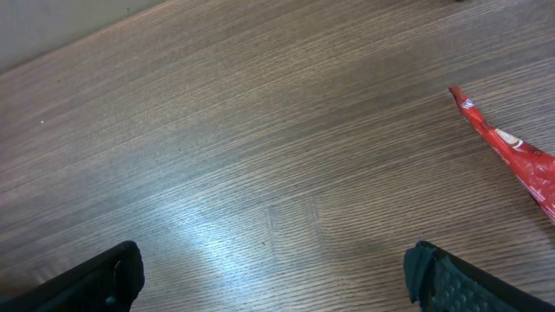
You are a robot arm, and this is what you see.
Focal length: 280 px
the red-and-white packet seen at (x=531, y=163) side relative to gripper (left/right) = Right
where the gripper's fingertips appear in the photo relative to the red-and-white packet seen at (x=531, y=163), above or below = Below
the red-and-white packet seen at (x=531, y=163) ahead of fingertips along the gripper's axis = 80 millimeters
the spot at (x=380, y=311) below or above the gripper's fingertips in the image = Below
